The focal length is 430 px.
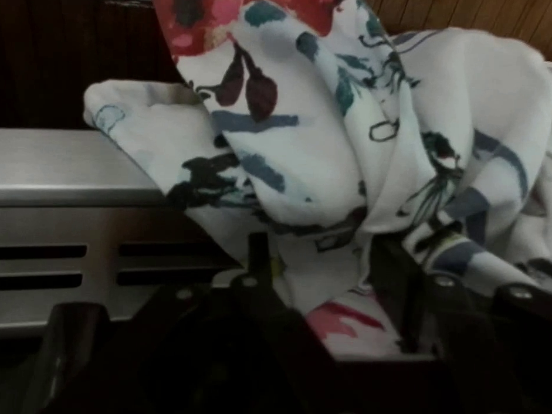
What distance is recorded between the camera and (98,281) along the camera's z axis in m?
0.173

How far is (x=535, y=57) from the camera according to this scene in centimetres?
18.2

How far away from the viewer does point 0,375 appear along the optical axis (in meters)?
0.144

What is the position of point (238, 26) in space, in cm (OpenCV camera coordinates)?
(-1.5, -7.2, 17.2)

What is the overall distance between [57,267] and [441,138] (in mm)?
160

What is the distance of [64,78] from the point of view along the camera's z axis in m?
0.813

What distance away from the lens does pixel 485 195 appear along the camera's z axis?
0.523ft

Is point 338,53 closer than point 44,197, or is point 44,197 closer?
point 44,197

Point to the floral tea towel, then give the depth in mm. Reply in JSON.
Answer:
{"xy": [287, 171], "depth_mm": 155}

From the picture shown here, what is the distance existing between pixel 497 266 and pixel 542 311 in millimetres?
33

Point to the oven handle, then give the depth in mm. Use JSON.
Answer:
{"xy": [5, 162], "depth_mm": 143}

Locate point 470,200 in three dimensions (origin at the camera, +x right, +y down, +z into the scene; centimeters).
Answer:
(6.9, -0.2, 16.0)

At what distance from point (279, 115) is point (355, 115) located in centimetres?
2.9

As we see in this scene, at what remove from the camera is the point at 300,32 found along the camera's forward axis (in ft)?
0.534

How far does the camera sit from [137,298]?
170 millimetres

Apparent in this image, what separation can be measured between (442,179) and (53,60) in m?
0.837

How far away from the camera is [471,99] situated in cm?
17.2

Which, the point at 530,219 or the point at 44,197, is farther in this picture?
the point at 530,219
